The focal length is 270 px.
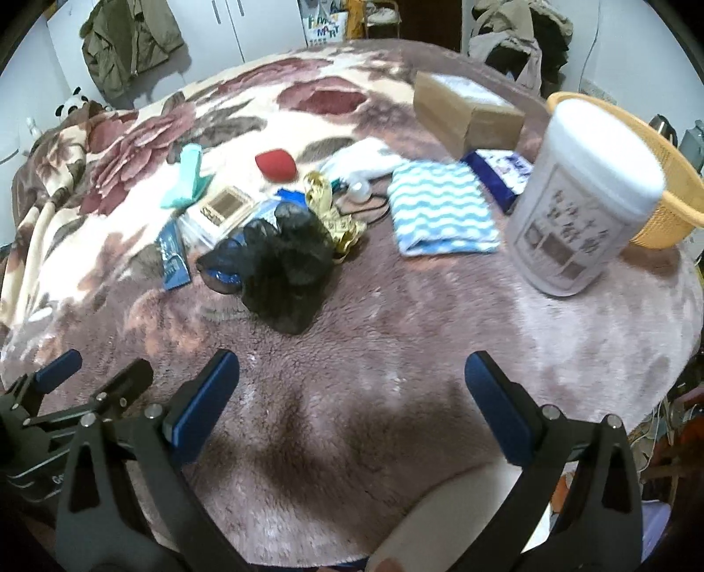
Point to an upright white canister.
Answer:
[581, 193]

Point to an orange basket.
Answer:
(680,180)

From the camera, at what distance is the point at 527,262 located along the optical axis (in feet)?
0.613

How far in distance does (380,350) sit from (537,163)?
181 millimetres

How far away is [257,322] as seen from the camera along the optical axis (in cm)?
21.4

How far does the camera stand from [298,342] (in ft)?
0.640

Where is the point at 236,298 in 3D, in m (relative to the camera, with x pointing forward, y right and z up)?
(0.232, -0.102, -0.017)

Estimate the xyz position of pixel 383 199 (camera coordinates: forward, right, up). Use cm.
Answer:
(25.3, 3.5, 7.8)

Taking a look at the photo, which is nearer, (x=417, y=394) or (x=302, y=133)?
(x=417, y=394)

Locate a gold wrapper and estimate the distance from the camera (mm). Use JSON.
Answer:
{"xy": [326, 206], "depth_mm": 216}

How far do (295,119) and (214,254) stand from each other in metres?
0.315

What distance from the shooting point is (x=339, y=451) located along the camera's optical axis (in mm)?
151

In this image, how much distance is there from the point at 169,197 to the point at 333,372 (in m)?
0.276

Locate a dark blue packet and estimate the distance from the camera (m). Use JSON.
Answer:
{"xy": [497, 171], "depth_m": 0.246}

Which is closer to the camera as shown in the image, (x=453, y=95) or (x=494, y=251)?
(x=494, y=251)

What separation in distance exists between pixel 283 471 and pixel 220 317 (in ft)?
0.462

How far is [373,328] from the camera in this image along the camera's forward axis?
190mm

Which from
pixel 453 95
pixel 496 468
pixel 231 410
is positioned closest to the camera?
pixel 496 468

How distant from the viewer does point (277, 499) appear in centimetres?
13.2

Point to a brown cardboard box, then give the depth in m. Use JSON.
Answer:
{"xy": [467, 109], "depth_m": 0.242}

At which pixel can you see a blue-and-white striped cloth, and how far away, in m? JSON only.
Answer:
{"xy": [440, 215], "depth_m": 0.207}

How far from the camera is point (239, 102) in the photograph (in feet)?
1.641

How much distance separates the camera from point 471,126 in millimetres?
251
